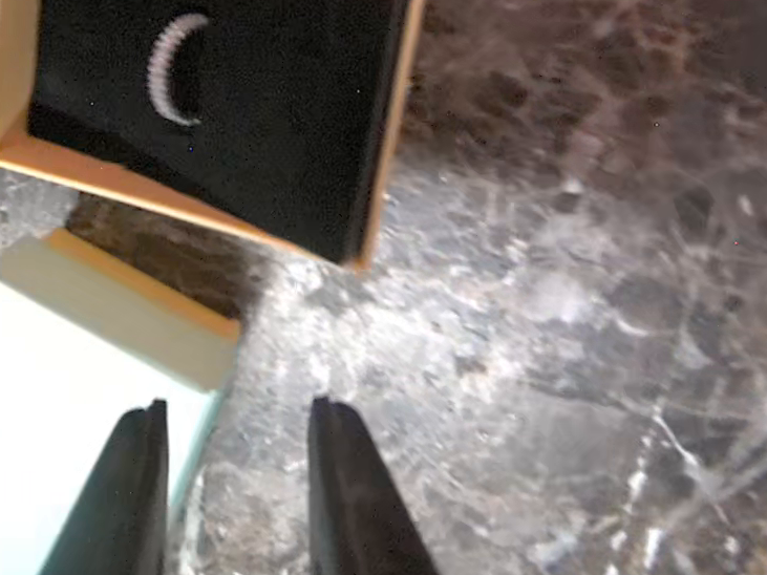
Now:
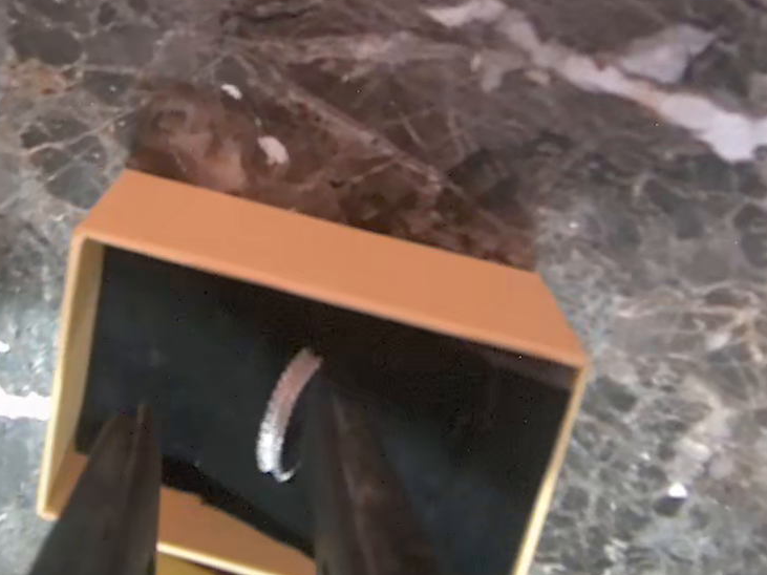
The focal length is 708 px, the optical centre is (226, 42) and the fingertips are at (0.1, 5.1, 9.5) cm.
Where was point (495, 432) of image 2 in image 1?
[339, 46]
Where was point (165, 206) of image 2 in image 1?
out of view
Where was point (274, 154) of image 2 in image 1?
out of view
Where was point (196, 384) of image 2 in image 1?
[120, 60]
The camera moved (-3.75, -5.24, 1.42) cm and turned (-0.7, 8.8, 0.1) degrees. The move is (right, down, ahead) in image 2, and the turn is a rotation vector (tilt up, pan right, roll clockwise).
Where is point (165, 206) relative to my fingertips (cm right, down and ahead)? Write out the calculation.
In image 1: out of view, so can't triangulate
Depth by eye ≈ 12.0 cm
Right of the camera ≈ -1.0 cm
Down from the camera ≈ 2.6 cm
Offset = (right, down, depth) - fingertips = (-1.0, 2.6, 12.0) - (0.1, 5.1, 9.5) = (-1.1, -2.5, 2.5) cm
Would closing now pinch that exact spot? no
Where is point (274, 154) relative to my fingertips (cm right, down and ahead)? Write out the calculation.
In image 1: out of view, so can't triangulate
Depth by eye ≈ 12.8 cm
Right of the camera = (x - centre x) × depth / focal length = (274 - 226) × 12.8 / 708 = 0.9 cm
Down from the camera = (y - centre y) × depth / focal length = (154 - 42) × 12.8 / 708 = 2.0 cm
Offset = (right, down, depth) - fingertips = (0.9, 2.0, 12.8) - (0.1, 5.1, 9.5) = (0.8, -3.1, 3.3) cm
Would closing now pinch that exact spot? no
